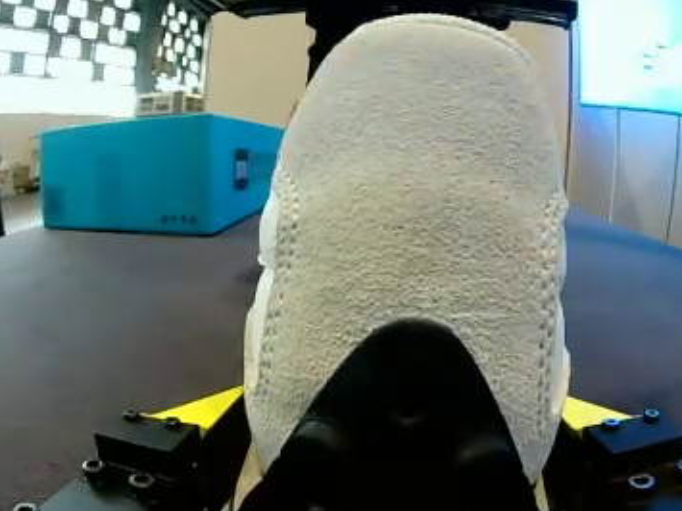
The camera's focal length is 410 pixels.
Could you estimate how far the spot at (677, 118) is from the camera? Answer: about 1.753 meters
Say the depth of the spot at (623, 479). Answer: about 0.058 meters
Would the spot at (613, 339) be farther from the viewpoint than the spot at (173, 79)? Answer: no
Estimate the distance from the camera to the spot at (531, 390). Answer: about 0.074 meters
How far does the camera sit from the spot at (114, 77)? Answer: about 5.114 meters
